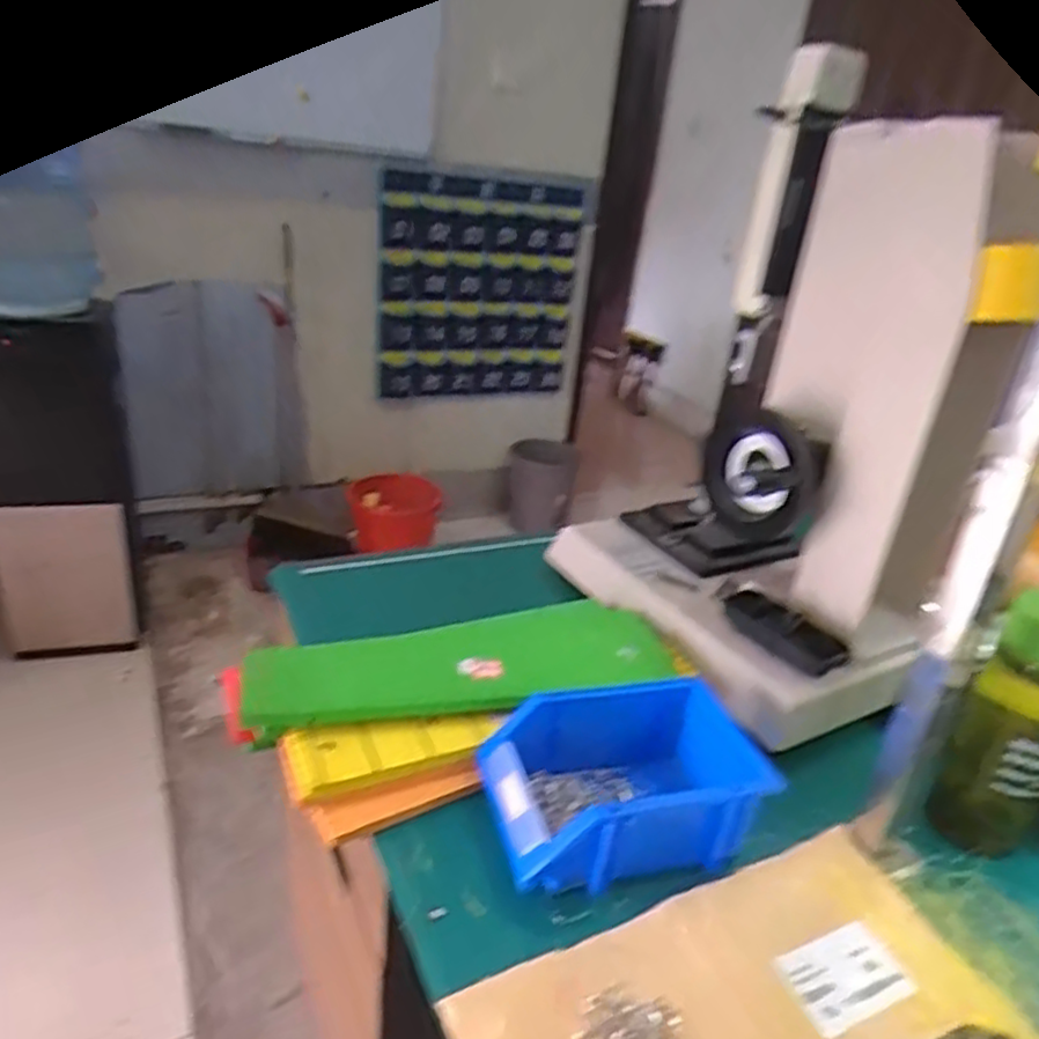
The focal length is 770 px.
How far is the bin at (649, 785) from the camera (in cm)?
55.6
